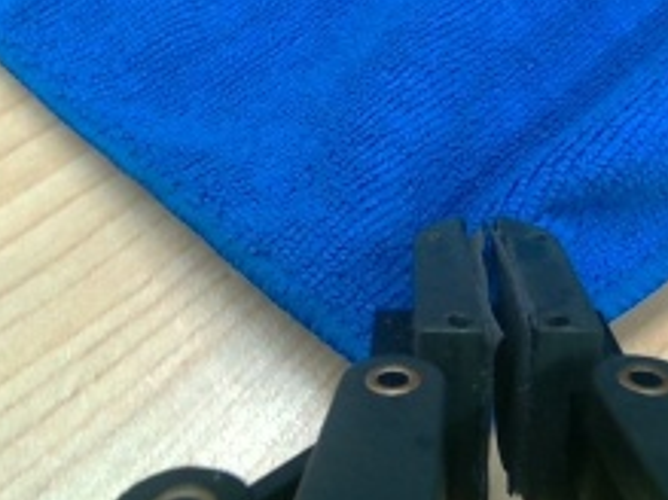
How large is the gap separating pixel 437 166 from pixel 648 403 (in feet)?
0.240

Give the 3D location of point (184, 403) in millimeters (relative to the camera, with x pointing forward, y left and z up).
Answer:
(124, 27, -28)

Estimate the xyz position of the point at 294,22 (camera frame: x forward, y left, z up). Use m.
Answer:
(0.157, 0.009, 0.054)

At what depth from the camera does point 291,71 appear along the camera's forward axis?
0.482 feet

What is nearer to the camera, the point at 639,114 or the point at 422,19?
the point at 639,114

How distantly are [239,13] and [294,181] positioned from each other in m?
0.057

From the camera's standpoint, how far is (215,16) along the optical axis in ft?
0.521

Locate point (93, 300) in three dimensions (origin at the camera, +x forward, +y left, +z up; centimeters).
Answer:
(13.4, 4.6, -1.0)

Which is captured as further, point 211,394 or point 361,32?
point 361,32

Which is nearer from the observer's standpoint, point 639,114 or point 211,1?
point 639,114

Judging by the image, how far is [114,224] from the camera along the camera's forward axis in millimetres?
142

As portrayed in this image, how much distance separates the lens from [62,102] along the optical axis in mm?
152

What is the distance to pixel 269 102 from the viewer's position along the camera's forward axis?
0.463ft

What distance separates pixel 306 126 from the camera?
0.136 meters

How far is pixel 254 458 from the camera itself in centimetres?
11.9

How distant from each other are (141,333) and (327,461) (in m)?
0.078

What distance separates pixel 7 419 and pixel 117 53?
78mm

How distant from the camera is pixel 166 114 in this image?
0.457ft

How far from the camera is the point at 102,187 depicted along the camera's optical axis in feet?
0.479

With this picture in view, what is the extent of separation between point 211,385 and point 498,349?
0.195 feet
